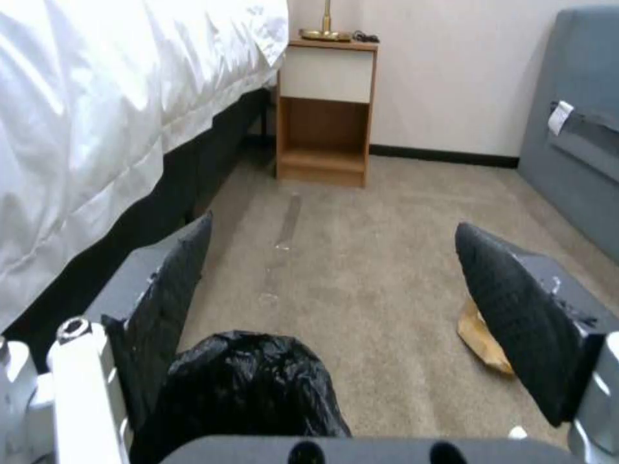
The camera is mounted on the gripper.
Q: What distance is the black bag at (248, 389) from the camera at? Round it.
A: approximately 31 cm
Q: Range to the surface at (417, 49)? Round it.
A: approximately 156 cm
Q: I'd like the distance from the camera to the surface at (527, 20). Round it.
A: approximately 147 cm
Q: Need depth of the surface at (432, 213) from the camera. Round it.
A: approximately 126 cm
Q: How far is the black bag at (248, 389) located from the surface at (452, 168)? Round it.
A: approximately 161 cm
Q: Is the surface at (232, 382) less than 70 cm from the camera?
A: yes
